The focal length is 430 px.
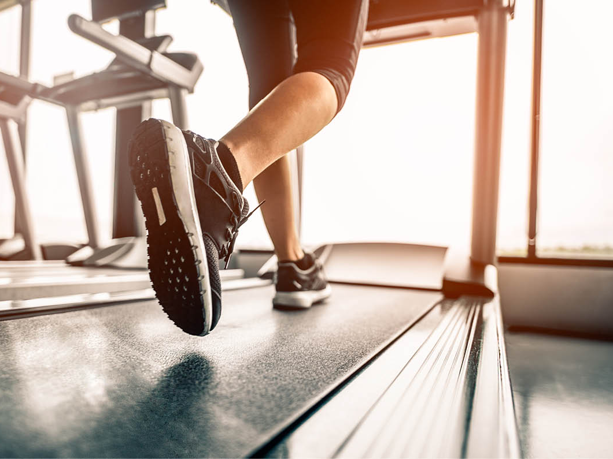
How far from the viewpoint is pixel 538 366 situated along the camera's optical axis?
1.41m

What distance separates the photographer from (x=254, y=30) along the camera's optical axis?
40.6 inches

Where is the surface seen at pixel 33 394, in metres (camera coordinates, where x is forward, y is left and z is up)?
(0.45, 0.29, -0.18)

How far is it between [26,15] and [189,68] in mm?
2240

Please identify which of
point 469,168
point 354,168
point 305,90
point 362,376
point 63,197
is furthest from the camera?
point 63,197

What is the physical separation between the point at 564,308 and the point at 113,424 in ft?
6.45

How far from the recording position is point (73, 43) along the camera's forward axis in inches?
117

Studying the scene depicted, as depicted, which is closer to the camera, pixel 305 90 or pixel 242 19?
pixel 305 90

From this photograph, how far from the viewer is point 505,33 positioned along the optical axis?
177cm

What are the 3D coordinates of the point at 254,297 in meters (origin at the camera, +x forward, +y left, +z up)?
(1.36, 0.17, -0.22)

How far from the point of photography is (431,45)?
2114 mm

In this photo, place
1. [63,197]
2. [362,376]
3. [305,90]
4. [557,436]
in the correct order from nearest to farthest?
[362,376], [305,90], [557,436], [63,197]

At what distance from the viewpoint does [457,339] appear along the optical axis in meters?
0.84

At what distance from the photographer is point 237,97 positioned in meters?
2.00

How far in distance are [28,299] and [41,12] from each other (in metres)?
3.28

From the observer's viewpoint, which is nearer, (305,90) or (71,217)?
(305,90)

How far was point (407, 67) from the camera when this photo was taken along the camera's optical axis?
2269 millimetres

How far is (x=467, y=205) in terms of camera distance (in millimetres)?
2206

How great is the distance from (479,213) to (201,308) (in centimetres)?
150

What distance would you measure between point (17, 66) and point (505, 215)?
3.71m

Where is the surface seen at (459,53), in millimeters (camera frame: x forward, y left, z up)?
(2129, -761, 878)

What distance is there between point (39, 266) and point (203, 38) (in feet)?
5.19

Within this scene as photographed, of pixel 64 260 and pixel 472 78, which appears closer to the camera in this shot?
pixel 472 78
